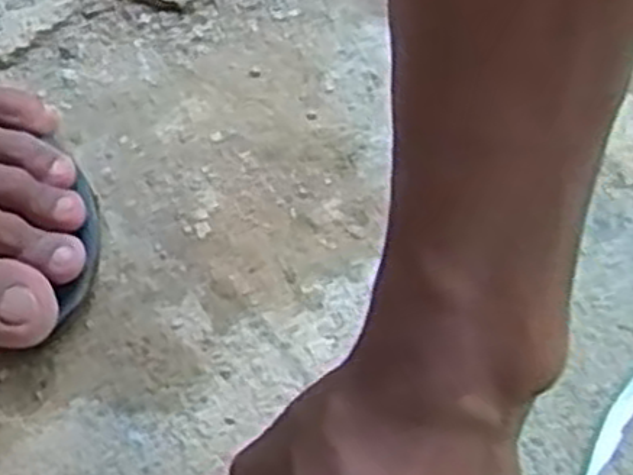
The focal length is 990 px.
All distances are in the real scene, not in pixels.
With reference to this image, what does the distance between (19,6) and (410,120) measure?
275 mm

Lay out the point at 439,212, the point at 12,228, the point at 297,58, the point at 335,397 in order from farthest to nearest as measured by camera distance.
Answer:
the point at 297,58, the point at 12,228, the point at 335,397, the point at 439,212

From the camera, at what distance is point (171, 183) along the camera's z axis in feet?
1.479

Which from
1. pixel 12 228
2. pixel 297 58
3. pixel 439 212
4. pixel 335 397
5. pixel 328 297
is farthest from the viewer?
pixel 297 58

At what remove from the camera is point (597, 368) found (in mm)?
440

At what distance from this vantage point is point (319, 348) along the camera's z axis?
424 millimetres

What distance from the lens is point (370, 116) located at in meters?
0.482

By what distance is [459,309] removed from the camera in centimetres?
28.7

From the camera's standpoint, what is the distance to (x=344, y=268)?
17.47 inches

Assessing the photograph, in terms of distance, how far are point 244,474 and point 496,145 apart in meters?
0.138

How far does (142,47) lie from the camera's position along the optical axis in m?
0.491

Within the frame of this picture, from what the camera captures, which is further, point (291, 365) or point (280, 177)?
point (280, 177)

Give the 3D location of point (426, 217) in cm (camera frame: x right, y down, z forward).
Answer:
(3.0, -0.5, 28.6)

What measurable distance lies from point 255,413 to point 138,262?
83mm

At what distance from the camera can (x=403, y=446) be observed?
0.299m

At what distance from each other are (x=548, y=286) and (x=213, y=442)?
0.534 ft

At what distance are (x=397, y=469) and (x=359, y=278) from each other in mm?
154

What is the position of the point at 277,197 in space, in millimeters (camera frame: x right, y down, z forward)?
(-18, -18, 457)

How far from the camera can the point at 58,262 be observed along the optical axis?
0.395 meters

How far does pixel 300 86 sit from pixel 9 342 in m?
0.194

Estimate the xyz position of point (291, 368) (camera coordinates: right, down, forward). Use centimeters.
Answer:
(-1.1, 5.5, 41.8)

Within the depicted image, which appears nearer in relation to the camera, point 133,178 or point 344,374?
point 344,374

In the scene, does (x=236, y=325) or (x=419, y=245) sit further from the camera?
(x=236, y=325)
